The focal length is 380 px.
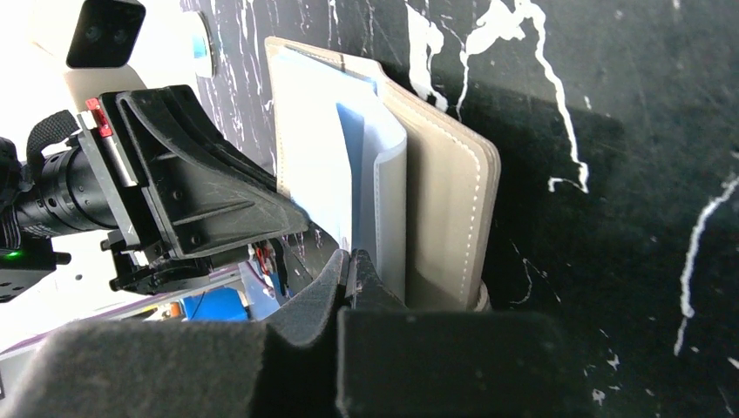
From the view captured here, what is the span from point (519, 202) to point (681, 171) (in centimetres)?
3.9

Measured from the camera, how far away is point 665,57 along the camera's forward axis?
68mm

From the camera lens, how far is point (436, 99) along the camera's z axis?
0.406ft

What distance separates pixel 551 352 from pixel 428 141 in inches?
3.54

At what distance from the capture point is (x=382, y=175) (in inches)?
4.61

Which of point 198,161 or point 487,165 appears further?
point 198,161

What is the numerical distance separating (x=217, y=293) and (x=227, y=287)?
28 millimetres

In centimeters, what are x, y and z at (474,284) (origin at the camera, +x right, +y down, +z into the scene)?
(3.2, 2.2, 11.4)

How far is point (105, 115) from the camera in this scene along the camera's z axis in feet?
0.65

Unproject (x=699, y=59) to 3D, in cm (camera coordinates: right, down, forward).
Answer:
(5.6, -2.6, 6.4)

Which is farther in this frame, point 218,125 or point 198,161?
point 218,125

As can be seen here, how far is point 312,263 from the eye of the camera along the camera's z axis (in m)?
0.30

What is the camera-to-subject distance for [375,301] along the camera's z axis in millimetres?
90

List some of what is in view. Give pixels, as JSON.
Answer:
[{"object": "clear sleeve", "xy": [388, 200]}]

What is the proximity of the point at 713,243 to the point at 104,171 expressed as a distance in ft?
0.83

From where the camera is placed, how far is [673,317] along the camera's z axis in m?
0.08

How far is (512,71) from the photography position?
0.10 metres

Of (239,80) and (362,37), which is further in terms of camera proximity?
(239,80)
